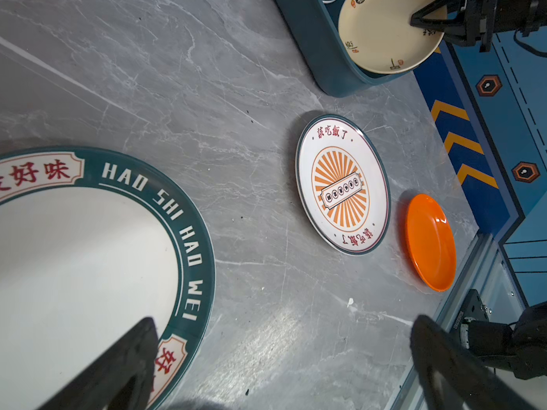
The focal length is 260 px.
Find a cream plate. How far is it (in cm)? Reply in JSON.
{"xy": [387, 47], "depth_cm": 40.1}
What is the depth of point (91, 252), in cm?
18.6
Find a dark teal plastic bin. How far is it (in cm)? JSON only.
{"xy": [312, 18], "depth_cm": 34.0}
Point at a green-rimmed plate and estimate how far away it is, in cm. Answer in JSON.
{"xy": [67, 245], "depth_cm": 17.9}
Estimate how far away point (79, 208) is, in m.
0.186
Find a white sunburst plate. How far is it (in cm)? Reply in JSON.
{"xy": [340, 175], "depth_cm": 36.8}
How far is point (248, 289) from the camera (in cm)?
25.2
